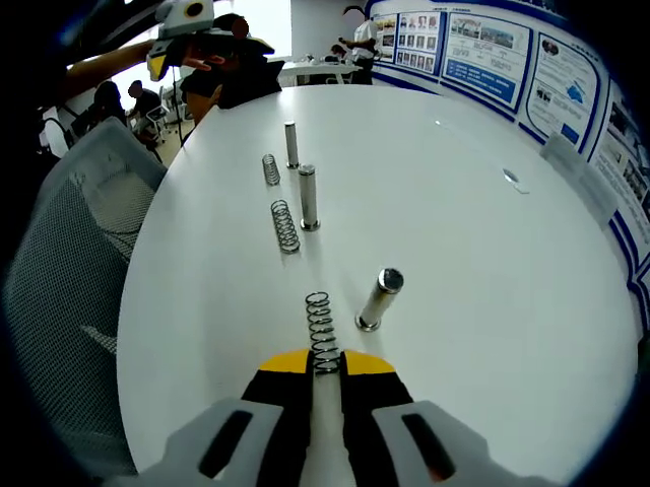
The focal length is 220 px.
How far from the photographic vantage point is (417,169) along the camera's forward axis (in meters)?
0.25

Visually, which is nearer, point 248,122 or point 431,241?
point 431,241

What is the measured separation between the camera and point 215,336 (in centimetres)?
12.2

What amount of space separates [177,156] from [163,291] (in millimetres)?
294

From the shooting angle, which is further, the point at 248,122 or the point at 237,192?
the point at 248,122

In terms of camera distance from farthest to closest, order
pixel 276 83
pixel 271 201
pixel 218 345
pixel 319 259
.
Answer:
pixel 276 83
pixel 271 201
pixel 319 259
pixel 218 345

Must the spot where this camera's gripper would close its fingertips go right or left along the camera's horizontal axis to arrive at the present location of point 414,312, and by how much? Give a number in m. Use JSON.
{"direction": "right", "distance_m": 0.056}

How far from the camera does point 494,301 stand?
13.8cm

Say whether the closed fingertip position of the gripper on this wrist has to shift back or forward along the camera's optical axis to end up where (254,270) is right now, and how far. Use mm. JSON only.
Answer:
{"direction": "forward", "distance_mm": 30}

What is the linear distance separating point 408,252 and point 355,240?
0.147 feet

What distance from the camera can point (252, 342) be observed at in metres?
0.12

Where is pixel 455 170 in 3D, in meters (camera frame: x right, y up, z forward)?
(0.184, 0.116, 0.256)

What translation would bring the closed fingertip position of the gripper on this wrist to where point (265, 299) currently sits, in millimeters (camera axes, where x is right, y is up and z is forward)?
(-48, 28, 16)

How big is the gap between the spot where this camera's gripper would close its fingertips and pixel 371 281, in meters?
0.05

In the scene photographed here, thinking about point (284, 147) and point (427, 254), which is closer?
point (427, 254)

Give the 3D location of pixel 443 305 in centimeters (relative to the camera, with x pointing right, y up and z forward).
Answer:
(8.5, -4.1, 13.9)

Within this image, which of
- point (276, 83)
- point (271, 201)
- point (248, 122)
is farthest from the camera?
point (276, 83)

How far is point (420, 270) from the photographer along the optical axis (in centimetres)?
15.7

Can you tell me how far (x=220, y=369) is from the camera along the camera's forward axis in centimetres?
10.9

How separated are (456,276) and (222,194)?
24.5 cm

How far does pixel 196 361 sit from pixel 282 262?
99 millimetres

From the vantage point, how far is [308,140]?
290 millimetres

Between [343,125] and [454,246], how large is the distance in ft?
0.94

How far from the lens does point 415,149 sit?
0.29 metres

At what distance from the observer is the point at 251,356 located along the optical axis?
0.12 metres

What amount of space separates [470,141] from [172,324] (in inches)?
22.66

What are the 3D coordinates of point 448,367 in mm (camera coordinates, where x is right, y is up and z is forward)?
(80, -78, 111)
